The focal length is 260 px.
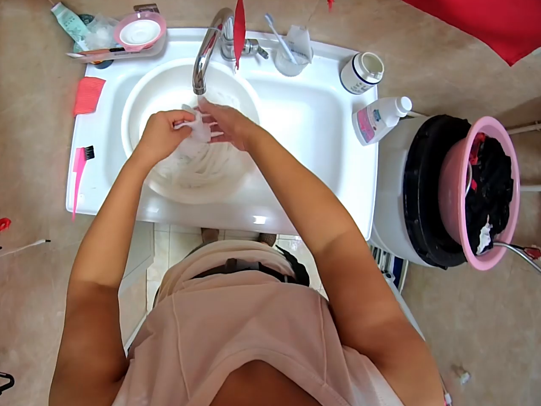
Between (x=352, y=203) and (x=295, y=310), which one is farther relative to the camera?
(x=352, y=203)

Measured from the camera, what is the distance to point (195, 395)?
18.8cm

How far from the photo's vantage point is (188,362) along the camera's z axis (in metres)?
0.22

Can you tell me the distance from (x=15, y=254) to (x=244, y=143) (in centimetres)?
52.1

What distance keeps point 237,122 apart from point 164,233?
3.619ft

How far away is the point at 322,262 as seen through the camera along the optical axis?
0.36 metres

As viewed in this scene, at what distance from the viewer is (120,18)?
1.368ft

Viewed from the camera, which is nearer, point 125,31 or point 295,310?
point 295,310

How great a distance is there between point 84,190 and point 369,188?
0.74 metres

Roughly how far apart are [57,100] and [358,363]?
2.440ft

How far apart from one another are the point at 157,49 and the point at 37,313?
2.274 feet

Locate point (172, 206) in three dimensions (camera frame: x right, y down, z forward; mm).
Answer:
(-232, 8, 591)

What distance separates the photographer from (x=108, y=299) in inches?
11.84

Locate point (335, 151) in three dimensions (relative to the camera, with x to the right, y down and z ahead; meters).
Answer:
(0.175, -0.136, 0.674)

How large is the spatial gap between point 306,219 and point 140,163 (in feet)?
0.88

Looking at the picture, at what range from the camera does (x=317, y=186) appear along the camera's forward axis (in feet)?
1.28

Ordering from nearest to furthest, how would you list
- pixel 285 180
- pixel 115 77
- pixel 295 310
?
pixel 295 310, pixel 285 180, pixel 115 77

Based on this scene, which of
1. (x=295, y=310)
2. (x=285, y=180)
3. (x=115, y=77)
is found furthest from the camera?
(x=115, y=77)

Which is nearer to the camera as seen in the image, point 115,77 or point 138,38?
point 138,38

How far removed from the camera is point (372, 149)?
25.34 inches

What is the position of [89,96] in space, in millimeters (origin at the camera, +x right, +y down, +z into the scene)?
(-453, -282, 513)

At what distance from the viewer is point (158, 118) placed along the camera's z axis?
0.39 metres

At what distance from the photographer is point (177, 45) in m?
0.56
